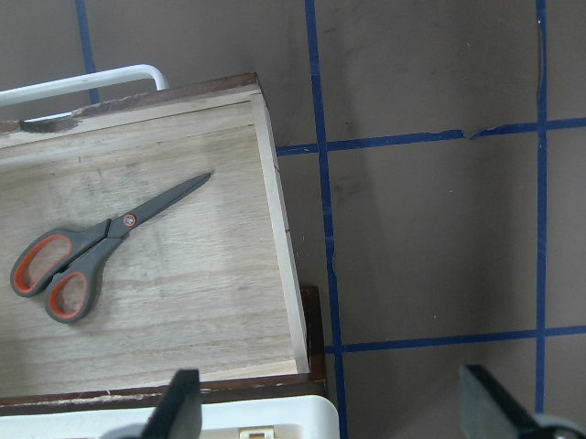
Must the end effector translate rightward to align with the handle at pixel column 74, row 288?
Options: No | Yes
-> No
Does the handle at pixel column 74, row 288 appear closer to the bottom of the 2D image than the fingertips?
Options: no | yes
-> no
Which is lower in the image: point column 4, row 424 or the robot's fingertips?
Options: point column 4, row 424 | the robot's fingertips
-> point column 4, row 424
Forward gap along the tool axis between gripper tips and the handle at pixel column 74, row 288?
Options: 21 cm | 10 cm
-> 21 cm
